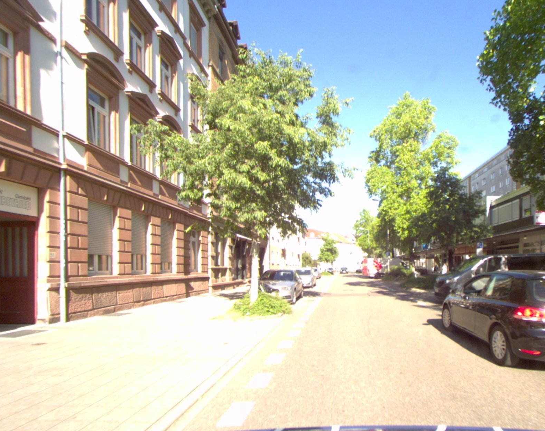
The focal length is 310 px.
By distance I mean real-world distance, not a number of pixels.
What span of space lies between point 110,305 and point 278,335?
20.0ft

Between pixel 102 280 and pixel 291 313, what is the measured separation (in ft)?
19.2

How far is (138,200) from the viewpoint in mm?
12827

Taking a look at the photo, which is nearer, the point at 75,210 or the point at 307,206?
the point at 75,210

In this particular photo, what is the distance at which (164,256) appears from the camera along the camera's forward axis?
571 inches

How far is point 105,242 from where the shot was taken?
11301 millimetres

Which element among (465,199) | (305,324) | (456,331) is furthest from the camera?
(465,199)

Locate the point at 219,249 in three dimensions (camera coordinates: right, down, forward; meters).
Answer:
(-2.99, 2.12, 20.26)

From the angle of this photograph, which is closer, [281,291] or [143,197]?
[281,291]

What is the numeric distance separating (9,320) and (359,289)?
16105 mm

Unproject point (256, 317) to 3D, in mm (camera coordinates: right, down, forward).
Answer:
(-417, 3117, 9627)

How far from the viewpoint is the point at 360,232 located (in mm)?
69359

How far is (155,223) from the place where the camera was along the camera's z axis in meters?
14.0

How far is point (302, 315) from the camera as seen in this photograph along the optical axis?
34.0 ft

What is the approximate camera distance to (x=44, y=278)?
9.11 m

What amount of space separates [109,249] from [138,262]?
6.24 feet

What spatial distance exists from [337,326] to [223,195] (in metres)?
4.90

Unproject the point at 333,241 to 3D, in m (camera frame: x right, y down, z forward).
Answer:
(11.65, 4.62, 57.50)

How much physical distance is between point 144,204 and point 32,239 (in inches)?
168

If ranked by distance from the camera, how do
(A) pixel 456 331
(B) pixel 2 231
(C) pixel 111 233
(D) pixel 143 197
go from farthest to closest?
(D) pixel 143 197
(C) pixel 111 233
(B) pixel 2 231
(A) pixel 456 331

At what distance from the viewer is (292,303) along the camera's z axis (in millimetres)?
12229

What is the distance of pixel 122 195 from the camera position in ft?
39.7

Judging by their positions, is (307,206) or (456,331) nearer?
(456,331)
